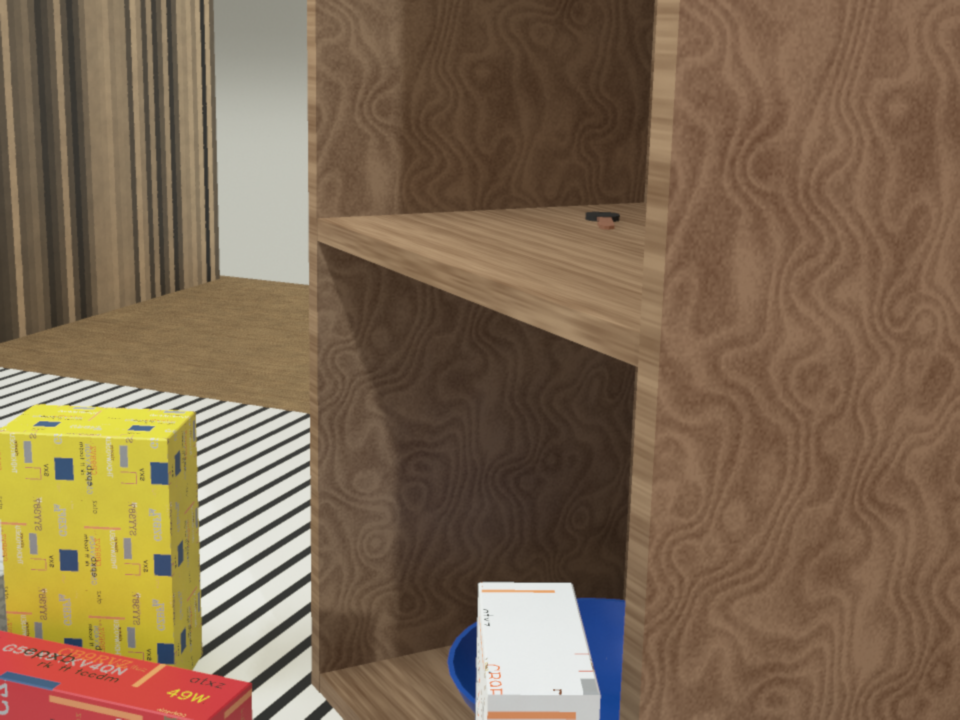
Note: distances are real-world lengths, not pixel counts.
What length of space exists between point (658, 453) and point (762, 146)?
4.40 inches

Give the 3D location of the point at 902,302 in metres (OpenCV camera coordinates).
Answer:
(0.160, -0.022, 0.512)

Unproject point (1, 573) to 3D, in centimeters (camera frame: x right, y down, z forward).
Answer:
(-30.2, 13.5, 85.1)

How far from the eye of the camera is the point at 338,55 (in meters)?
0.71

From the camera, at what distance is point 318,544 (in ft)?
2.54

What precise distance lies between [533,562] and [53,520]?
29.1 cm

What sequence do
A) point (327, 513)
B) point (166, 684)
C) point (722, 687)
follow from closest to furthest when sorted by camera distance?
point (722, 687), point (166, 684), point (327, 513)

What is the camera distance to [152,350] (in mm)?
4433

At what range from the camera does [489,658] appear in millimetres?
450

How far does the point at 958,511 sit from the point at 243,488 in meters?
0.71

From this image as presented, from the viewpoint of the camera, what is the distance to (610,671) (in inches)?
30.94

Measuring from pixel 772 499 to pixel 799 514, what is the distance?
0.053 feet

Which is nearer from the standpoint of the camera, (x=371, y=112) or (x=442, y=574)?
(x=371, y=112)

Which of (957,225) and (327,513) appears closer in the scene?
(957,225)

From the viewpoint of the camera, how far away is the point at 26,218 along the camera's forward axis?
4.53 metres

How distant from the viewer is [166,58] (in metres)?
5.16

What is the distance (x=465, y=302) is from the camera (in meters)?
0.79

